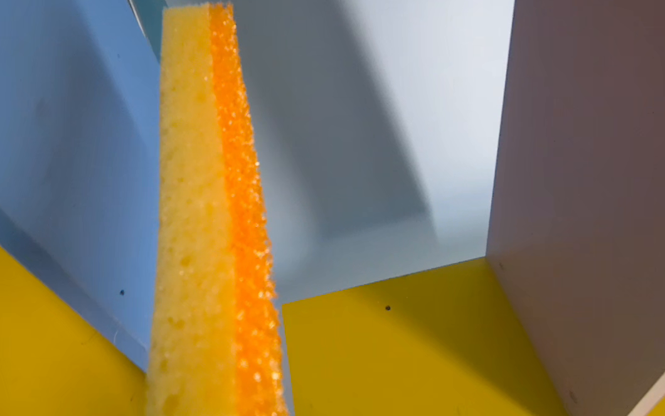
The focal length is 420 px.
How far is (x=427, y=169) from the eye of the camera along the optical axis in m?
0.578

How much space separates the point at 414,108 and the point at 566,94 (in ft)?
0.800

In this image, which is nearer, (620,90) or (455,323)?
(620,90)

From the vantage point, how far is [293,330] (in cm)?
51.6

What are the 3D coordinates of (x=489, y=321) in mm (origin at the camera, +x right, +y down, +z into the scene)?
(158, 112, 498)

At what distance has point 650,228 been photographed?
0.266 meters

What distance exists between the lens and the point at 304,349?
50.0 cm

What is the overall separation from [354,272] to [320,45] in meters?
0.307

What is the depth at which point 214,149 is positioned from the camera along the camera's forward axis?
0.104 m

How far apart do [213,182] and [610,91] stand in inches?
9.70

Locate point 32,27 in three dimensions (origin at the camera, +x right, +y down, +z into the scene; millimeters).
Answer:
(-120, -67, 145)

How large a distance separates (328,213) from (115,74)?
40.1 centimetres

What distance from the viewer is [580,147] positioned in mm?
305

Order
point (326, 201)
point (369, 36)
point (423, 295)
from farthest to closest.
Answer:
point (326, 201), point (423, 295), point (369, 36)

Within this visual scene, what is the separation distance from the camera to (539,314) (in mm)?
440

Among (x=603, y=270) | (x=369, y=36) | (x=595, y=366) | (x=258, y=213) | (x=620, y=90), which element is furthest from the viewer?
(x=369, y=36)

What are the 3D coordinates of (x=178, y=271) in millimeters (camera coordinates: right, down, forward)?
(-33, 13, 86)

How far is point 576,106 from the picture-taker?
0.296m

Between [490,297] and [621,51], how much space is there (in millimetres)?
313

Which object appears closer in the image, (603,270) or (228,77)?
(228,77)

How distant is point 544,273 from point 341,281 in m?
0.295

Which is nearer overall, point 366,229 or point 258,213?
point 258,213

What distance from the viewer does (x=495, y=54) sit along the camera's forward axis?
52.1 centimetres
